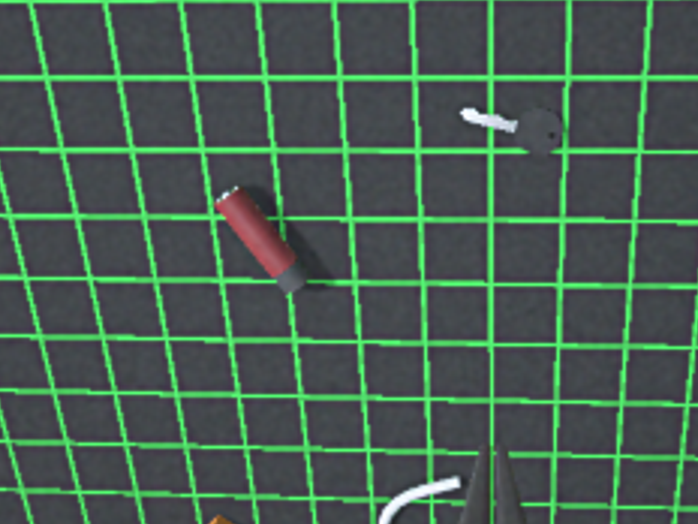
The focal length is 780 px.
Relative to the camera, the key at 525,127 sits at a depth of 15.8 in.
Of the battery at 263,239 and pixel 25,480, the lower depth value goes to the battery at 263,239.
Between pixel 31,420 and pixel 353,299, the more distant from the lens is pixel 31,420.
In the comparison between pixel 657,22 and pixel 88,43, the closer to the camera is pixel 657,22.
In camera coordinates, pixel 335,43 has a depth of 16.1 in.
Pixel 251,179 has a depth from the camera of 17.7 in.
